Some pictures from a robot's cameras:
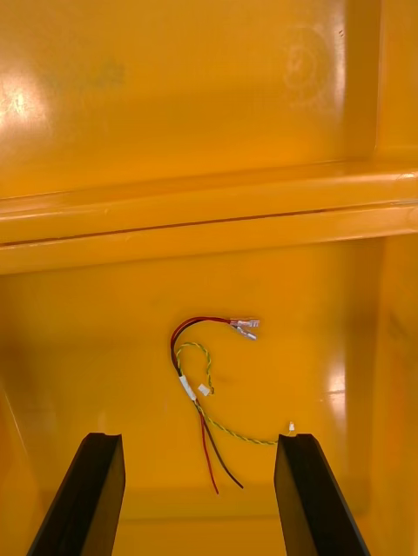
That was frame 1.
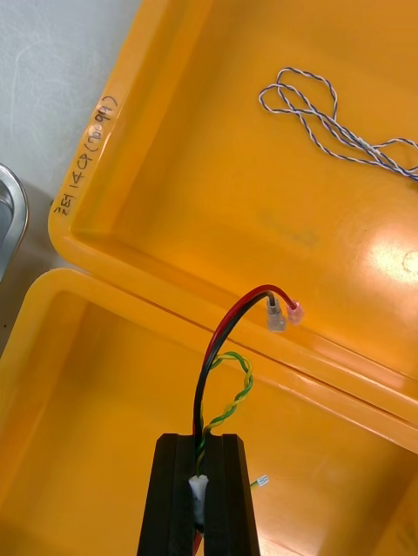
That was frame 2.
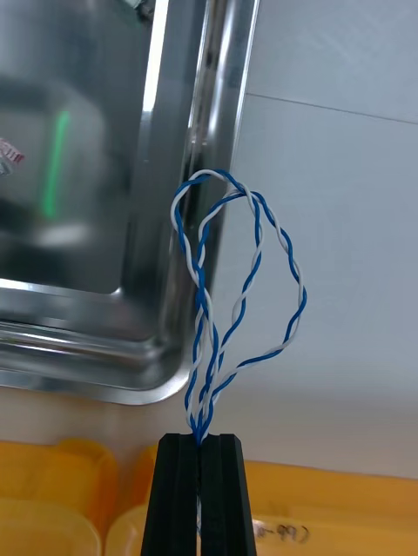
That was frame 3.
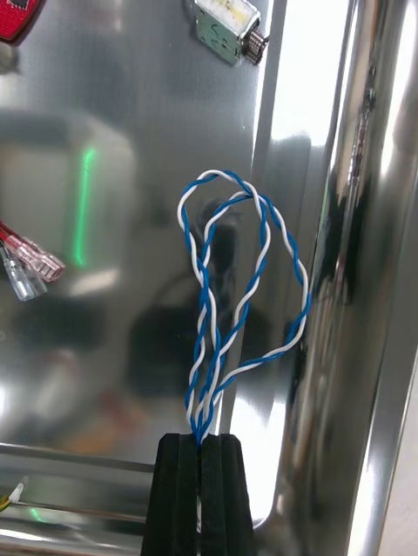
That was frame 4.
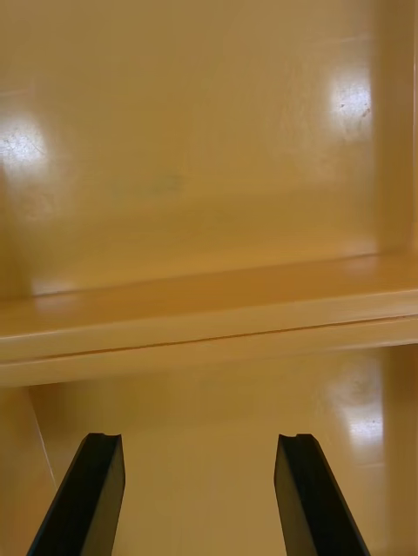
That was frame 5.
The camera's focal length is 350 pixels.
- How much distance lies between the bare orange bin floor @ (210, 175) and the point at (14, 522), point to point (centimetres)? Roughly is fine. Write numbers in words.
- twenty-eight centimetres
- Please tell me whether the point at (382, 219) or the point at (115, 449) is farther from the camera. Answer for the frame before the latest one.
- the point at (115, 449)
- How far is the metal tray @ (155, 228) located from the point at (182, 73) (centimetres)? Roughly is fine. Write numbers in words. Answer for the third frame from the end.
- ten centimetres
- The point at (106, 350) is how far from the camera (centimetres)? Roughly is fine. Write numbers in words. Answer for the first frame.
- twenty-seven centimetres
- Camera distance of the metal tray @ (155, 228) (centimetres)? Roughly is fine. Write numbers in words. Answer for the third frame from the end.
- twenty-two centimetres
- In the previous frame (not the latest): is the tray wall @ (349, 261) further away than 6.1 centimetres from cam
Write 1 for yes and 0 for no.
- 1
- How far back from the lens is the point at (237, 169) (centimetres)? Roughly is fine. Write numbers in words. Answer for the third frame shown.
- twenty-two centimetres
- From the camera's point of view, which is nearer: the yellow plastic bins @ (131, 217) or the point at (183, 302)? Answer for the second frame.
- the point at (183, 302)
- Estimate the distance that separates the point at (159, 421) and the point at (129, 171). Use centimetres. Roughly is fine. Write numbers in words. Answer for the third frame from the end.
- seventeen centimetres
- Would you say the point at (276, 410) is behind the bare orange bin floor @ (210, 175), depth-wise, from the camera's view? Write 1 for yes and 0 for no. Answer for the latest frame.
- 1
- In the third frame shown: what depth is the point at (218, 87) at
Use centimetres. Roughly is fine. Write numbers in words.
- twenty centimetres
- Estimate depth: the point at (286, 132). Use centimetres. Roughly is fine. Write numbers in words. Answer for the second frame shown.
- twenty-six centimetres
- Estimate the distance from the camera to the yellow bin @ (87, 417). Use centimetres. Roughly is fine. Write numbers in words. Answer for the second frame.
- twenty-nine centimetres
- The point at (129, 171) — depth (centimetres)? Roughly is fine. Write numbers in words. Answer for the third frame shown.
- twenty-two centimetres
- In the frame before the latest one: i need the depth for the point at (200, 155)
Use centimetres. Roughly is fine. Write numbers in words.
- thirteen centimetres
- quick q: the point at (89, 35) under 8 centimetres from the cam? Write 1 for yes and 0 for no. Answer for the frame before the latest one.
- 0
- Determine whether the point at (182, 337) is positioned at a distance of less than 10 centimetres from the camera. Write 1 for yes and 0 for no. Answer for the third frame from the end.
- 0
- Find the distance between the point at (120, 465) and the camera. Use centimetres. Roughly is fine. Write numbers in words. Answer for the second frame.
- twenty-nine centimetres
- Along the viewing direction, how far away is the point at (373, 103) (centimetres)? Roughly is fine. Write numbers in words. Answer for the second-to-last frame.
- twelve centimetres
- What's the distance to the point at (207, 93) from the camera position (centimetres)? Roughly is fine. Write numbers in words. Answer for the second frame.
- twenty-six centimetres
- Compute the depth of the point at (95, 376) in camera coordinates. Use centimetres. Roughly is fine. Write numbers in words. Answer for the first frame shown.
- twenty-eight centimetres
